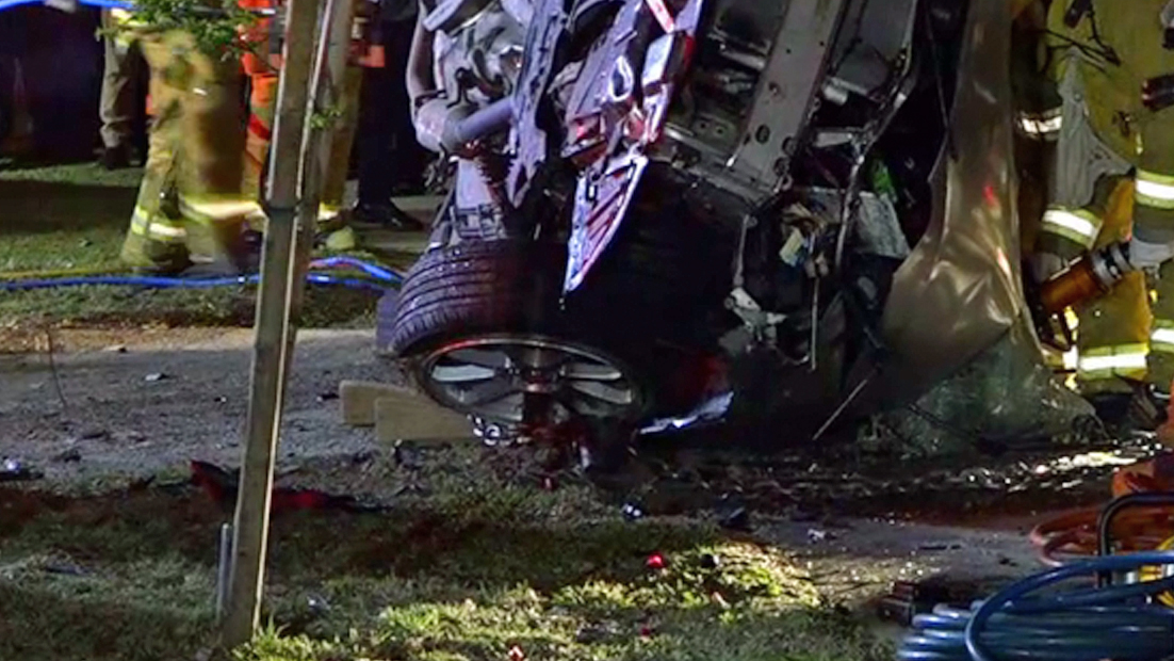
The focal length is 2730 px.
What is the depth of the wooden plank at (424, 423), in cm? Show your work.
Endpoints: (373, 424), (471, 423)
Actual span: about 26.6 cm
Span in pixels = sqrt((471 - 373)^2 + (424 - 423)^2) = 98 px
Depth = focal length * actual span / span in pixels = 2730 * 26.6 / 98 = 741.0 cm
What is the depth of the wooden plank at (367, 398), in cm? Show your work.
Endpoints: (338, 396), (418, 396)
Actual span: about 22.7 cm
Span in pixels = 418 - 338 = 80 px
Depth = focal length * actual span / span in pixels = 2730 * 22.7 / 80 = 774.6 cm
